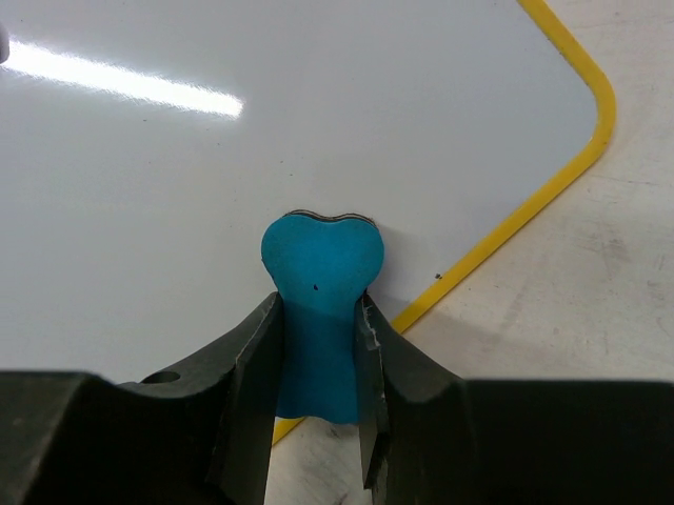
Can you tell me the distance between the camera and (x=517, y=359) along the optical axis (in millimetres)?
130

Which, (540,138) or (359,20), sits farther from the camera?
(359,20)

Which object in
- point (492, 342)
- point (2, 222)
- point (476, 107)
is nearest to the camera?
point (492, 342)

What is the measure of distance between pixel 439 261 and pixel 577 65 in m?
0.10

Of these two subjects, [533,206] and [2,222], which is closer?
[533,206]

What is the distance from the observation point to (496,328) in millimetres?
137

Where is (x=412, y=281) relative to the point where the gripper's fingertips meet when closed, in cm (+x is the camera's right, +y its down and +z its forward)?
(3.6, -0.8, 1.3)

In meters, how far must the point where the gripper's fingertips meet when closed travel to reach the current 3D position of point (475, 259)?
0.06

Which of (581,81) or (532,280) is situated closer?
(532,280)

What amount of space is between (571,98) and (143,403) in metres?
0.18

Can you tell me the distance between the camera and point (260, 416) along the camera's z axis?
0.326ft

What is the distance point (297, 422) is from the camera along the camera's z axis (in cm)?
16.2

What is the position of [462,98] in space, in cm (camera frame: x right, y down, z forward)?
(5.7, -7.3, 18.7)

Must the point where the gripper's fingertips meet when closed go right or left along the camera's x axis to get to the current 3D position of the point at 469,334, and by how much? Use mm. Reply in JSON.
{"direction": "right", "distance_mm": 52}

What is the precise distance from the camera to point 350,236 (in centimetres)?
12.8

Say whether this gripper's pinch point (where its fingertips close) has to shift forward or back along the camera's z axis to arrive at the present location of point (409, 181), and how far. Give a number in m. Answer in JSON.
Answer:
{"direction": "forward", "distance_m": 0.035}

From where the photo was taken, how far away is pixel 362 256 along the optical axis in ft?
0.43

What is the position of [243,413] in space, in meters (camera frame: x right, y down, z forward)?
(-0.018, 0.031, 0.081)

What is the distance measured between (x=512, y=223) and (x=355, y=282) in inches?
2.52

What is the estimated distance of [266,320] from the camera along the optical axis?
0.12 metres

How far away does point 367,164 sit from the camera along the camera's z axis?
0.20 meters

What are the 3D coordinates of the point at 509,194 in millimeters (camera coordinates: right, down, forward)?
(65, -25, 155)

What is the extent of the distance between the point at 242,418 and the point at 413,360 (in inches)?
1.44

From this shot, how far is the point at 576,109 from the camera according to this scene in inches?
6.06

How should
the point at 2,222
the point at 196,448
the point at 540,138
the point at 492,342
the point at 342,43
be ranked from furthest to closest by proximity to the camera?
the point at 2,222
the point at 342,43
the point at 540,138
the point at 492,342
the point at 196,448

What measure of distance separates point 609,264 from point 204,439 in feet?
0.41

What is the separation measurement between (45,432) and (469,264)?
141mm
